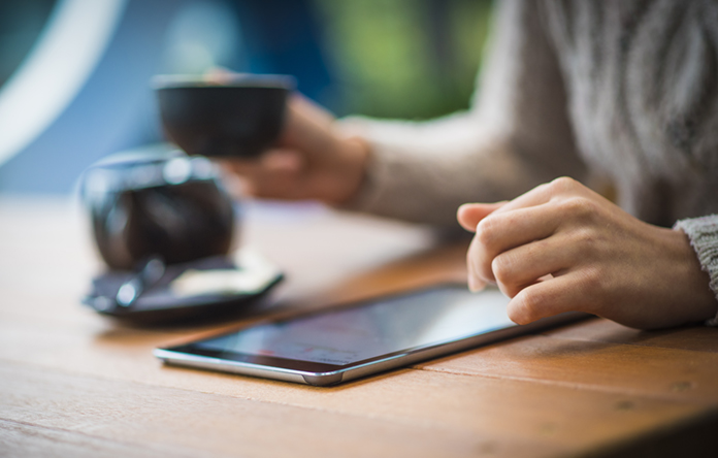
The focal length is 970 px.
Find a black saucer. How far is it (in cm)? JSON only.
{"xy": [188, 289], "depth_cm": 59.2}
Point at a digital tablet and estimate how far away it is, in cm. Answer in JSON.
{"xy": [359, 337], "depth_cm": 49.2}
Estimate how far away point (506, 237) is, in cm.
46.1
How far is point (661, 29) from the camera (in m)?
0.60
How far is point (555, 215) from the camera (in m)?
0.46
